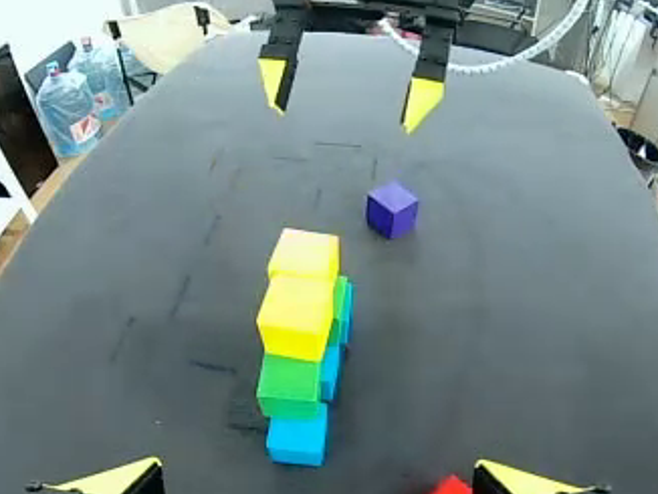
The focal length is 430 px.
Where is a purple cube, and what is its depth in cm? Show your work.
Position in the image: (392, 206)
Edge pixels: (366, 209), (416, 209)
Span in pixels = 416 - 366 = 50 px
Actual span ≈ 4.1 cm
Depth = focal length * actual span / span in pixels = 430 * 4.1 / 50 = 35.3 cm
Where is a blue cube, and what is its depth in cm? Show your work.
Position in the image: (293, 442)
Edge pixels: (269, 434), (325, 434)
Span in pixels = 325 - 269 = 56 px
Actual span ≈ 3.1 cm
Depth = focal length * actual span / span in pixels = 430 * 3.1 / 56 = 23.8 cm
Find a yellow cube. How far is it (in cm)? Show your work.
Position in the image: (293, 321)
Edge pixels: (291, 356), (298, 276)
Span in pixels = sqrt((298 - 291)^2 + (356 - 276)^2) = 80 px
Actual span ≈ 4.0 cm
Depth = focal length * actual span / span in pixels = 430 * 4.0 / 80 = 21.5 cm
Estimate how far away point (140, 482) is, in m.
0.088
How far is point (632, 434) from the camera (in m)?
0.236
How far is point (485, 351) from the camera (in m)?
0.282
